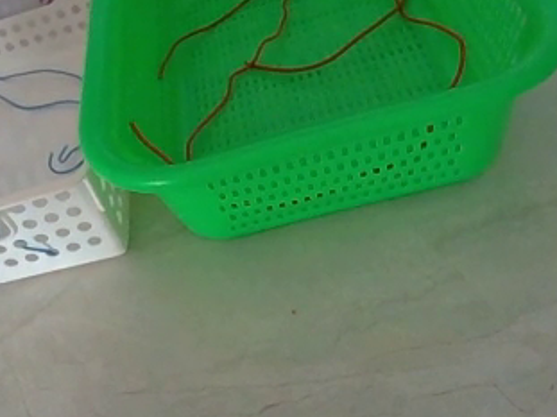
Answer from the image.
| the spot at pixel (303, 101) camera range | 50.8 centimetres |
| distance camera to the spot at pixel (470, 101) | 34.6 centimetres |
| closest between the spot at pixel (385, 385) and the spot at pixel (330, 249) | the spot at pixel (385, 385) |
